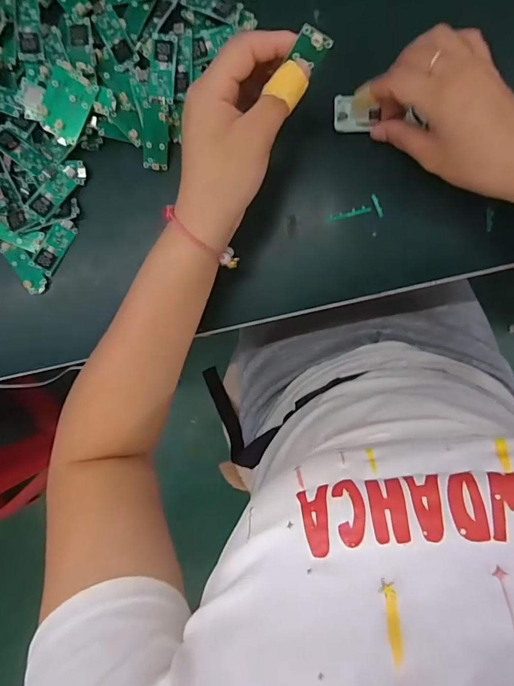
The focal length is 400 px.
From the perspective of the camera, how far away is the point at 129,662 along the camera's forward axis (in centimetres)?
20.1

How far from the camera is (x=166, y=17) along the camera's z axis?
0.31 metres

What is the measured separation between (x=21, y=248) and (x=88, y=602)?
11.16 inches

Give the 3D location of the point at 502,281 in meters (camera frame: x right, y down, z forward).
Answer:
(0.652, -0.166, 1.009)

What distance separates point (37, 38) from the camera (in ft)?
1.02

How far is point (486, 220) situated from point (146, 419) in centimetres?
30.5

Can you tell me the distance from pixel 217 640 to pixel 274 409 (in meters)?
0.28

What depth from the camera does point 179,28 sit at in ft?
0.97

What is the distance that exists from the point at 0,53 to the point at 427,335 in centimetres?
47.1

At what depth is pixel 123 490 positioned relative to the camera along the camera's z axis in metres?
0.29

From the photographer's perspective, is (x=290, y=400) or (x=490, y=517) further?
(x=290, y=400)

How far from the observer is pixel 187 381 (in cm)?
115.3

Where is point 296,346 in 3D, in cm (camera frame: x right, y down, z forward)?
(5.1, 0.2, 48.9)

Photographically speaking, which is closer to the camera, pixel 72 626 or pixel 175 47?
pixel 72 626

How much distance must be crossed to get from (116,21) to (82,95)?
0.07 m

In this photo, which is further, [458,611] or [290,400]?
[290,400]

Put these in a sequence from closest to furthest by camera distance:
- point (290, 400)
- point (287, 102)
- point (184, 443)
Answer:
point (287, 102)
point (290, 400)
point (184, 443)

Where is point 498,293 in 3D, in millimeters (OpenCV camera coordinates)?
(653, -136, 1028)

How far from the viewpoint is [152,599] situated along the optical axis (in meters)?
0.23

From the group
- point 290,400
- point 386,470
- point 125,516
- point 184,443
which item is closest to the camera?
point 386,470

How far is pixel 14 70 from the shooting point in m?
0.32

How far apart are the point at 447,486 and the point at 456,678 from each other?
0.07m

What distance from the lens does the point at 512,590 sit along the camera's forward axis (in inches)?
6.37
